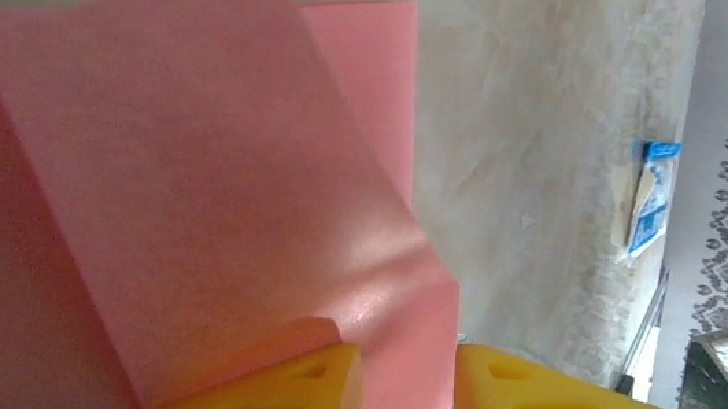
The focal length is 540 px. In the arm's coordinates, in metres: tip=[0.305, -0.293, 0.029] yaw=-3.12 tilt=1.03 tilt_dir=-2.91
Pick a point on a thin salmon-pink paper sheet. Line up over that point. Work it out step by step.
Thin salmon-pink paper sheet: pixel (224, 203)
Going straight down, the gripper lands at: (365, 354)
Offset right in the image ≈ -0.024 m
Offset up in the image ≈ 0.035 m
Image right, in the arm's axes = (cos(yaw), sin(yaw)) = (cos(-3.12), sin(-3.12)) = (-1.000, -0.022)
Image up, in the arm's axes = (-sin(yaw), cos(yaw)) = (0.022, -1.000)
Move = offset right × image right + offset up × image up = -0.024 × (-1.000, -0.022) + 0.035 × (0.022, -1.000) = (0.025, -0.034) m
Goal = tip + move = (0.305, -0.293) + (0.025, -0.034) = (0.330, -0.327) m
Distance to move = √(0.025² + (-0.034)²) = 0.042 m
Lined up to begin with (within 0.02 m)? 0.042 ≥ 0.02, so no
